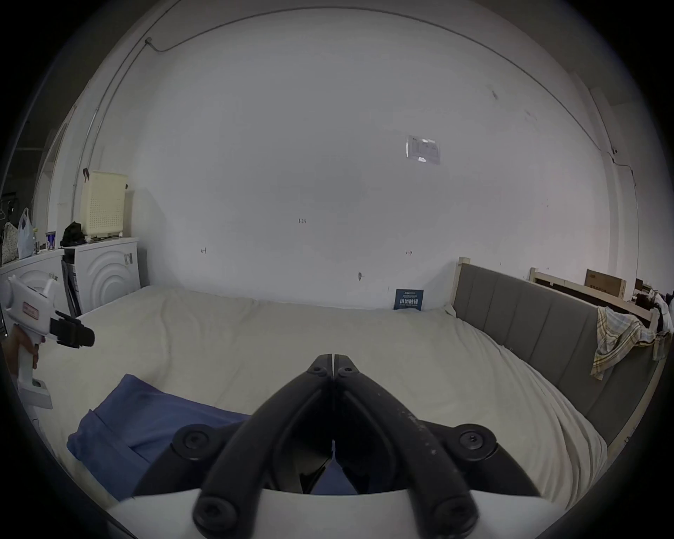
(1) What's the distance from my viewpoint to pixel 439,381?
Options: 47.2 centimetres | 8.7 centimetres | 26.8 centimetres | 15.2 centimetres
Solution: 47.2 centimetres
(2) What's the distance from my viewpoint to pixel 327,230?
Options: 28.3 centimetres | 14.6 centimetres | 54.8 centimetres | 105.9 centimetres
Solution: 105.9 centimetres
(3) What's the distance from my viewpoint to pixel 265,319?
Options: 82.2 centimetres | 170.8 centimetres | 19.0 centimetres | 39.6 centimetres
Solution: 82.2 centimetres
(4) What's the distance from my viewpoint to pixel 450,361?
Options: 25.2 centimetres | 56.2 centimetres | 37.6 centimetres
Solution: 56.2 centimetres
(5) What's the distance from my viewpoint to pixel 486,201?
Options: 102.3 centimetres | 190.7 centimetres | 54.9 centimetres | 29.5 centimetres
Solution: 102.3 centimetres
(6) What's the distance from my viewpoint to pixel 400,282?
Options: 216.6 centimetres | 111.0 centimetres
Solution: 111.0 centimetres
